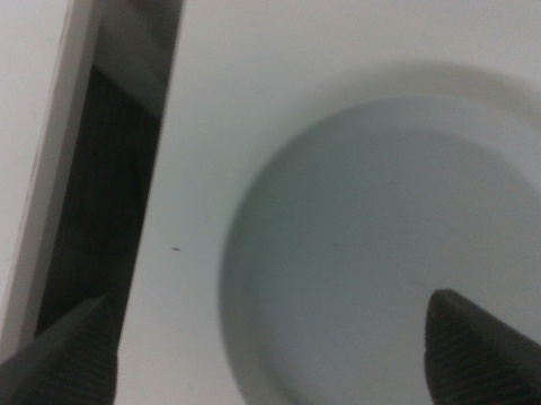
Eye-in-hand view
> Estimate the real-world distance between pixel 271,32 and pixel 472,187. (in millimeters) Answer in a sentence.
They're about 127 mm apart.
> what is distance of pixel 271,32 to the camera
(in millimeters) Tell me briefly.
Close to 258 mm.
> Range to pixel 25,388? (in millimeters) Tell me briefly.
About 78 mm.
> From where this photo was taken, how far away is pixel 176,158? (in millimeters) Answer in a sentence.
That's 254 mm.
> What's the depth of pixel 472,187 in this frame? (in millimeters) Tell me briefly.
Depth: 256 mm.
> Distance of pixel 530,154 from the lens? (in millimeters) Answer in a sentence.
It's about 257 mm away.
